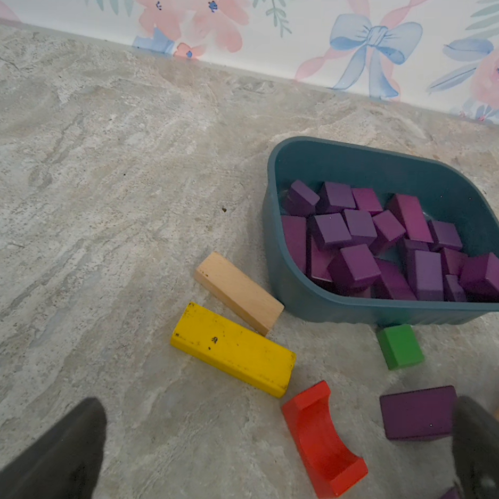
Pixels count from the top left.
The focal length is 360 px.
If the photo were read like a map with north at the top, which of the yellow bar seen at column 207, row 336 or the purple brick seen at column 416, row 413 would be further north?
1. the purple brick 2. the yellow bar
=> 2.
Along the camera's left-right direction, which way would the purple brick seen at column 416, row 413 have to move to get closer to the yellow bar: left or right?
1. right 2. left
=> 2.
Zoomed in at the top of this image and scrolling down, which of the yellow bar or the purple brick seen at column 416, row 413 comes into view first?
1. the purple brick 2. the yellow bar
=> 2.
After mirroring the image left-to-right, which would appear higher, the red arch block seen at column 335, row 466 or the green block seen at column 402, row 353?
1. the green block 2. the red arch block
=> 1.
Which horizontal direction in the image must a gripper holding the red arch block seen at column 335, row 466 go to deliver it to the yellow bar, left or right?
1. left 2. right
=> 1.
Which half of the photo could be discarded by mistake without losing the red arch block seen at column 335, row 466, right or left?
1. right 2. left
=> 2.
